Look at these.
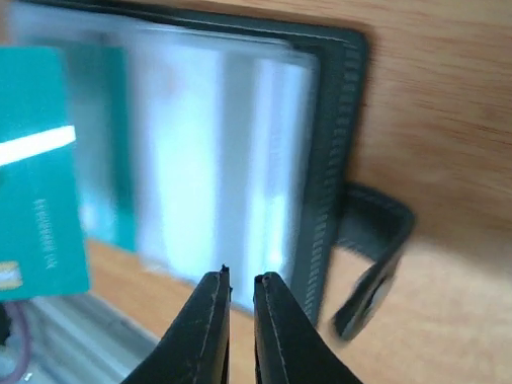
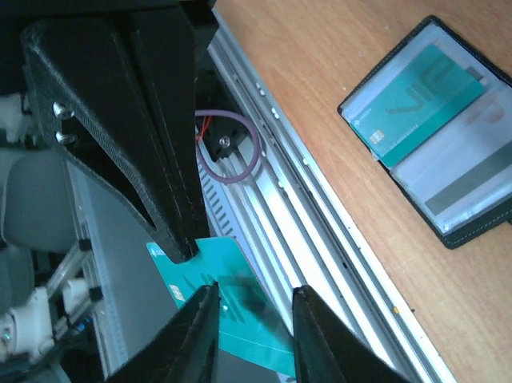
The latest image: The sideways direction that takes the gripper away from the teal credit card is left.
